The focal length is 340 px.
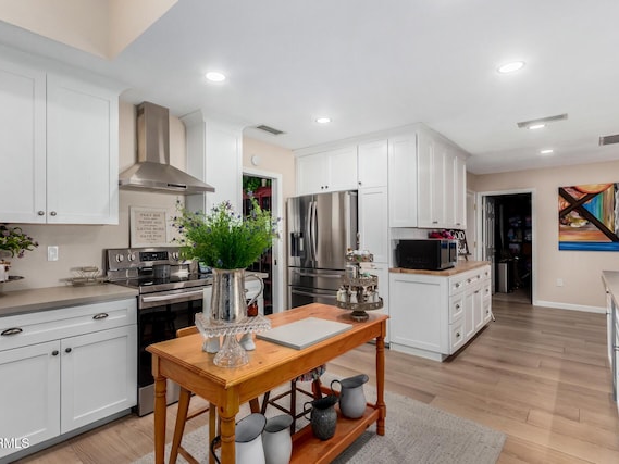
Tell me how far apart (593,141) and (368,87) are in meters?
3.60

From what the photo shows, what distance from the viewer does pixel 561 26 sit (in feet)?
6.44

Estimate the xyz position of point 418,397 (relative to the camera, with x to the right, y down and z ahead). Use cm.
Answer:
(87, 133, 274)

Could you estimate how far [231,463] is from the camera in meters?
1.25

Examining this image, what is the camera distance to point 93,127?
2474 millimetres

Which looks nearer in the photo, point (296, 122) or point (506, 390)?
point (506, 390)

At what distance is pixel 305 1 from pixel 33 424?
281 centimetres

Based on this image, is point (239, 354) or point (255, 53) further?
point (255, 53)

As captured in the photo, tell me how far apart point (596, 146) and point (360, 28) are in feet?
14.7

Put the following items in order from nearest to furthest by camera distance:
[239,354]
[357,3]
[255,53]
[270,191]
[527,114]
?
[239,354] < [357,3] < [255,53] < [527,114] < [270,191]

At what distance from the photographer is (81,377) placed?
7.01 ft

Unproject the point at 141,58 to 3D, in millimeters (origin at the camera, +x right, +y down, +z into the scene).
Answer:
(-1122, -1163, 2230)

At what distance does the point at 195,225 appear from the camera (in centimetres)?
138

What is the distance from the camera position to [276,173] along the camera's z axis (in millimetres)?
4439

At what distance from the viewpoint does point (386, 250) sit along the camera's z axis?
154 inches

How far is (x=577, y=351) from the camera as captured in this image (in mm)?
3834

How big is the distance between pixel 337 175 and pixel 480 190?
3824mm

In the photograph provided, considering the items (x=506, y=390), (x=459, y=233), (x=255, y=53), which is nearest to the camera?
(x=255, y=53)

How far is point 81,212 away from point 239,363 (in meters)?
1.86

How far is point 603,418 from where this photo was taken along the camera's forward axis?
2.45m

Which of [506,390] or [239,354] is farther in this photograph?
[506,390]

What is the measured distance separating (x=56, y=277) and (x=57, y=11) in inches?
71.1

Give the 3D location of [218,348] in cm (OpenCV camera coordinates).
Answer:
(-41, 52, 150)
